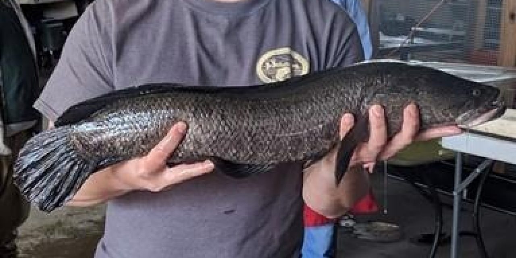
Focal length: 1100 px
camera depth of the snakehead fish at (242,123) - 1.50 m.
pixel (322,82) to pixel (256,18) straight line - 0.13 m.
pixel (225,29) / the snakehead fish at (242,123) distance - 0.13 m.
pixel (179,198) observed depth - 1.49 m.
pixel (225,29) distance to camera - 1.53 m.
pixel (322,82) z distance from camera - 1.51 m.
